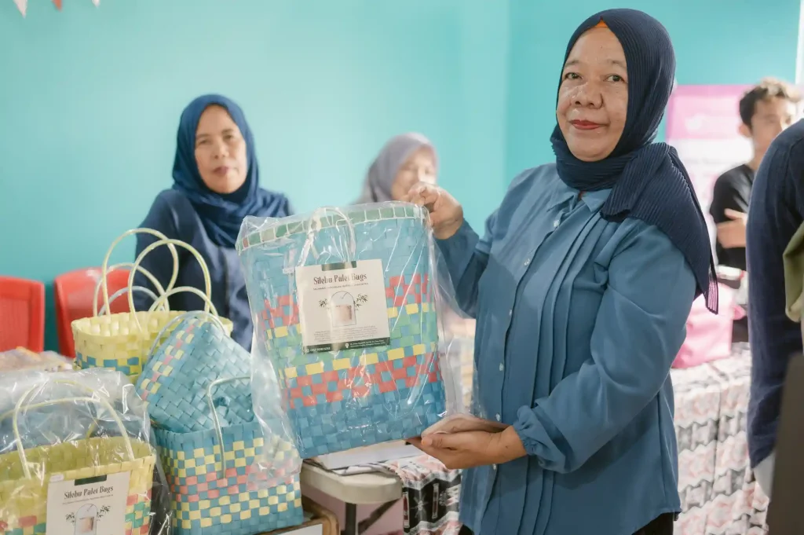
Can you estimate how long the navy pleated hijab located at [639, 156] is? The estimate for the length of the navy pleated hijab located at [639, 156] is 1.6 ft.
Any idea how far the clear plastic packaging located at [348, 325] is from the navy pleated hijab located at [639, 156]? The direct distance between the clear plastic packaging located at [348, 325] and the navy pleated hijab located at [639, 156] works out to 1.7 ft.
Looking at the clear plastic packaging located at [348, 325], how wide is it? The clear plastic packaging located at [348, 325] measures 1.0 ft across.
